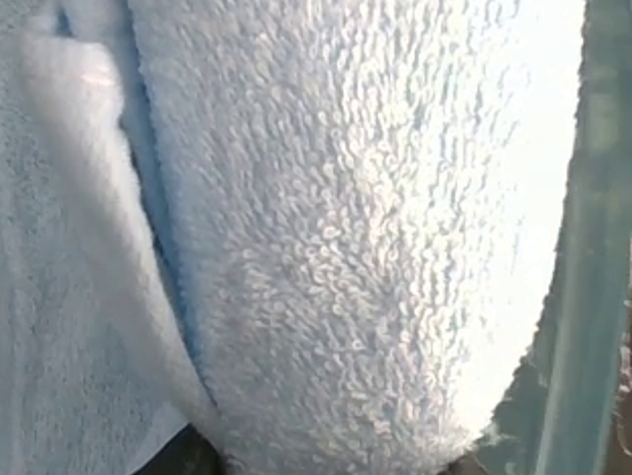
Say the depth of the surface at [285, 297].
The surface at [285, 297] appears at a camera distance of 101 mm.
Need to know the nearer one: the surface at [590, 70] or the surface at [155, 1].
Between the surface at [590, 70] and the surface at [155, 1], the one more in the foreground is the surface at [155, 1].
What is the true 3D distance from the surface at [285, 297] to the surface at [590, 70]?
The distance of the surface at [285, 297] from the surface at [590, 70] is about 218 mm.
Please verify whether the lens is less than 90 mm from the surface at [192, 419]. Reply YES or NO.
NO.
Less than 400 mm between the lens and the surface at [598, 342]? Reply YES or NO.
YES.
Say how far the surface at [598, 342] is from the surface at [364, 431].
Straight-line distance, the surface at [598, 342] to the surface at [364, 431]: 217 mm.
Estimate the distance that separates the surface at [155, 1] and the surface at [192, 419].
From the surface at [155, 1] to the surface at [192, 419] it is 55 mm.
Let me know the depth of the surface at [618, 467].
The surface at [618, 467] has a depth from the camera of 309 mm.
